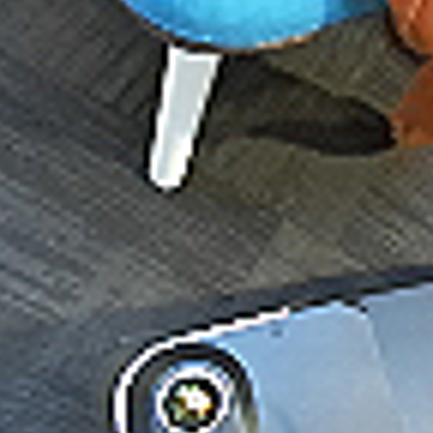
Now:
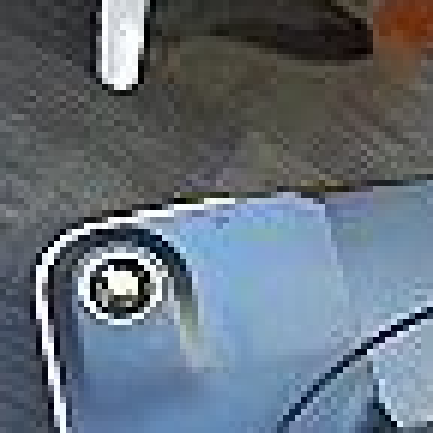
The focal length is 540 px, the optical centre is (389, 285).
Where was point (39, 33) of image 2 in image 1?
[96, 141]
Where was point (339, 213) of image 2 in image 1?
[380, 316]
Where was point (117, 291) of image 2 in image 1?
[189, 407]
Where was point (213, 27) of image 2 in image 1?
[251, 128]
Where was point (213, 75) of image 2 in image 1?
[250, 171]
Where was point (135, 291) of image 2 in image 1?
[204, 408]
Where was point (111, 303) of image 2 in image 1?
[182, 418]
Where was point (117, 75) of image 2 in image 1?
[166, 176]
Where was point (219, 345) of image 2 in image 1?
out of view
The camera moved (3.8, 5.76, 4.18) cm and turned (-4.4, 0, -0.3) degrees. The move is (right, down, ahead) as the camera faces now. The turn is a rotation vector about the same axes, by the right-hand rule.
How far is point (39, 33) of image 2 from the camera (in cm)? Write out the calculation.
Match in image 1: (96, 141)
Lens distortion: small
With the camera's turn undone = (96, 141) rotated by (4.4, 0, 0.3) degrees = (90, 94)
Parallax in y = 94 − 33 = 61 px
Pixels from centre = 94 − 285 = -191 px
Depth = (focal length × move down − pixels from centre × move ahead) / parallax = (540 × 5.76 − (-191) × 4.18) / 61 = (3110.4 − (-798.38)) / 61 = 3908.78 / 61 = 64.1 cm
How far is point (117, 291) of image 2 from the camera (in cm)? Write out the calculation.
Match in image 1: (189, 407)
Lens distortion: small
With the camera's turn undone = (189, 407) rotated by (4.4, 0, 0.3) degrees = (191, 363)
Parallax in x = 191 − 117 = 74 px
Pixels from centre = 191 − 389 = -198 px
Depth = (focal length × move right − pixels from centre × move ahead) / parallax = (540 × 3.8 − (-198) × 4.18) / 74 = (2052 − (-827.64)) / 74 = 2879.64 / 74 = 38.9 cm
